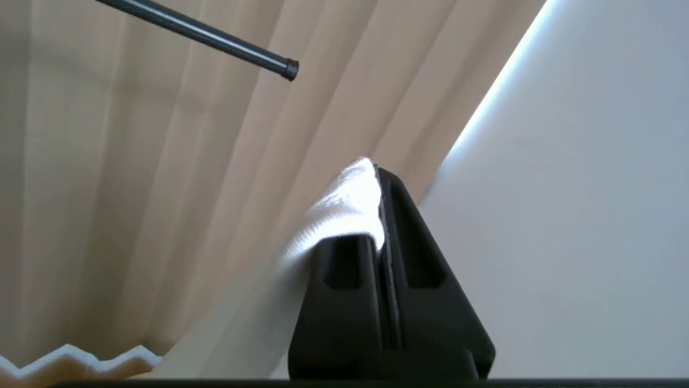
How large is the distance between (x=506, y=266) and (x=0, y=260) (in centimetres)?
133.6

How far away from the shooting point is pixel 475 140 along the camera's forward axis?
1.08m

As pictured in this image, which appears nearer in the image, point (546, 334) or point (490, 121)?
point (546, 334)

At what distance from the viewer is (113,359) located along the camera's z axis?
1.18 metres

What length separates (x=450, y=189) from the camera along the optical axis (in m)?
1.13

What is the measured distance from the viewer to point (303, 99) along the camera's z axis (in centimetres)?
88.1

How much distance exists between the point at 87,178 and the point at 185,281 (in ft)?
1.46

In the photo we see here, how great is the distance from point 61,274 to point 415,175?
1096mm

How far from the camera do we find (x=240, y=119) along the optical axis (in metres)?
0.86

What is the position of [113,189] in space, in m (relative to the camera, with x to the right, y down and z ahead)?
(-0.585, -0.017, 0.873)

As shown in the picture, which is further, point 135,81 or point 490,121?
point 490,121

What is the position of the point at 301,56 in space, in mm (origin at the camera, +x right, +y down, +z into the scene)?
(-96, -330, 816)

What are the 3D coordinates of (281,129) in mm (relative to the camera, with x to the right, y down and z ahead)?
(-161, -174, 913)

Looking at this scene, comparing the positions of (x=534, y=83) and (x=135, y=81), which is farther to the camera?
(x=534, y=83)

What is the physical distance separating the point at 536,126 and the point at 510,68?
0.616 feet

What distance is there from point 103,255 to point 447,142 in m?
1.09

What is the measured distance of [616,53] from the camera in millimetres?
771

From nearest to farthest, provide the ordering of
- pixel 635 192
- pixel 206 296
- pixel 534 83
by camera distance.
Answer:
pixel 635 192 < pixel 534 83 < pixel 206 296

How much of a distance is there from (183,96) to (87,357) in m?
0.99

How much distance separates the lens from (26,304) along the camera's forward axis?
0.95 meters

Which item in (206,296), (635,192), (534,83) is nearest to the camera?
(635,192)

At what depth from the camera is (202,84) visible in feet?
2.60

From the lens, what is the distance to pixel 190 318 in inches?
47.85
